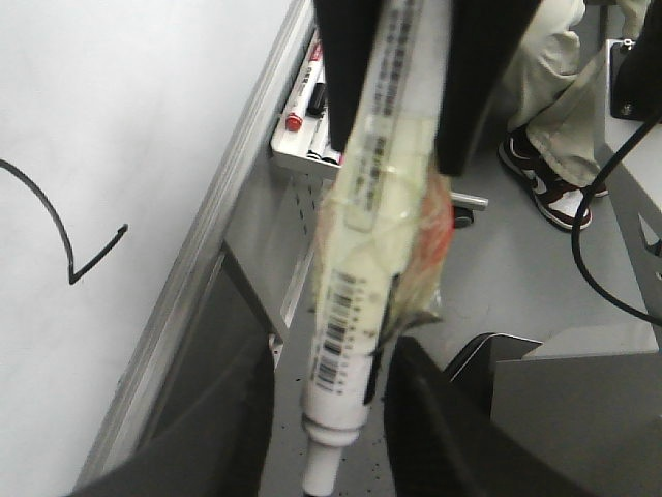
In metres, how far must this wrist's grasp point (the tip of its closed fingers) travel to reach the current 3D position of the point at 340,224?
0.041

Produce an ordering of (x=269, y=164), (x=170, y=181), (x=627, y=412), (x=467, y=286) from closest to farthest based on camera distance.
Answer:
(x=170, y=181) → (x=269, y=164) → (x=627, y=412) → (x=467, y=286)

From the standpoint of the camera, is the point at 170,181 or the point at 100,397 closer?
the point at 100,397

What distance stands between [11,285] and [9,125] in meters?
0.065

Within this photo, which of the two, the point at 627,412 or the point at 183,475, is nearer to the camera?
the point at 183,475

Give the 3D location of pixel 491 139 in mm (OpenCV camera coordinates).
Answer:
(416, -230, 1329)

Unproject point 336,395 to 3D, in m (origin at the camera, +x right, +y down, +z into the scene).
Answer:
(0.001, 0.032, 0.097)

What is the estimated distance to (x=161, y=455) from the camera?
0.068 metres

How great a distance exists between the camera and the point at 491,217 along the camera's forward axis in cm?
123.1

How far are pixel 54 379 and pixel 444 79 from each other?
8.34 inches

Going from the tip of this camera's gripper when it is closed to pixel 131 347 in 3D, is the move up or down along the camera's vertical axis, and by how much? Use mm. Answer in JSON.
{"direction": "down", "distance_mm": 25}

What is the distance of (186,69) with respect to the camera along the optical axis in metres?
0.279

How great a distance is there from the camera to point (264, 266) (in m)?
0.532

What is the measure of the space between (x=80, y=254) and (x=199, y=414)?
0.584 feet

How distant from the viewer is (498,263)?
1.179 m

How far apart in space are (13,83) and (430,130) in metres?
0.198

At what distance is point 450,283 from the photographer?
3.811ft

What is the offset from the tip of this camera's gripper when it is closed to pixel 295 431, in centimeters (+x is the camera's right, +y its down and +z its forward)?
(-7.3, 37.7, 91.9)

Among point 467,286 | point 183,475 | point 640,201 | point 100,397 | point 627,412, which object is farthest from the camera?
point 467,286

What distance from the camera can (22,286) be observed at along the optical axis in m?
0.212

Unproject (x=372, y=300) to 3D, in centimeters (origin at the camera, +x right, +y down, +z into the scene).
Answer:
(0.8, 1.3, 9.3)

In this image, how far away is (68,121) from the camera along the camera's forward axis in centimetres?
22.9

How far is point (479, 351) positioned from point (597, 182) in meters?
0.665

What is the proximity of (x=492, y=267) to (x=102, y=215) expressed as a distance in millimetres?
1056

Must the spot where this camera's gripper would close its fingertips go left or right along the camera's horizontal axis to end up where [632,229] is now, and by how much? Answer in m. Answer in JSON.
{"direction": "right", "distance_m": 0.250}

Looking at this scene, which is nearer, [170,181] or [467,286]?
[170,181]

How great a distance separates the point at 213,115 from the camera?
29.2cm
